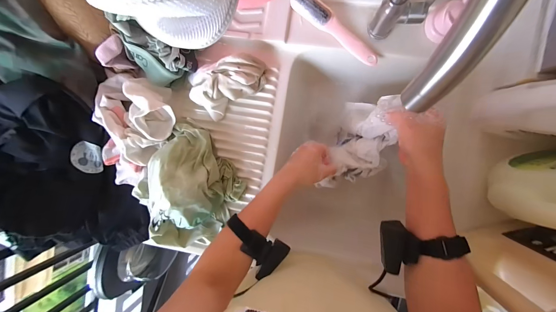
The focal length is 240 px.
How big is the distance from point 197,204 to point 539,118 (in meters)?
0.512

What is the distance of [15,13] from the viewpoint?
0.354 meters

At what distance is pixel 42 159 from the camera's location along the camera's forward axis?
0.427 metres

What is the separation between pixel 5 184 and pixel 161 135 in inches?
11.02

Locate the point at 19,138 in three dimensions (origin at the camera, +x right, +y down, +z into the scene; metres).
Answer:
(-0.438, -0.030, 0.399)

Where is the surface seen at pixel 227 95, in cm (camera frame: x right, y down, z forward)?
(-9.4, -11.5, 44.2)

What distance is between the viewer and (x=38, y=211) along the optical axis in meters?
0.437

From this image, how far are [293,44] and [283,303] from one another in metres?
0.419

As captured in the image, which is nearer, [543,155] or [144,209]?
[543,155]

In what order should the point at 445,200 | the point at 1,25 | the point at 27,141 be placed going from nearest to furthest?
the point at 445,200 < the point at 1,25 < the point at 27,141

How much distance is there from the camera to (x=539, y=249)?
311 millimetres

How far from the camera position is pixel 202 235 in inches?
18.13

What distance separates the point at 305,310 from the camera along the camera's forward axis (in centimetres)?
25.4

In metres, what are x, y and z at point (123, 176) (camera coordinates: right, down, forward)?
(-0.320, 0.044, 0.489)

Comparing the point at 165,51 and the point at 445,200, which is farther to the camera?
the point at 165,51

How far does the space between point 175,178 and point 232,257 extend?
17.1 centimetres

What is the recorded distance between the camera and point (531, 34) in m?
0.334

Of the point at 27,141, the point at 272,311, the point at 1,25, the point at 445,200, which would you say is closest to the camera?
the point at 272,311

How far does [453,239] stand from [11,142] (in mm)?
706

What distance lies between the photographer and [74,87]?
0.412 m

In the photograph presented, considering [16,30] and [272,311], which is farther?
[16,30]

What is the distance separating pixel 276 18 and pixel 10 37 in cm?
43.2

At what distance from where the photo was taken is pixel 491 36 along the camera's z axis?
0.118 meters
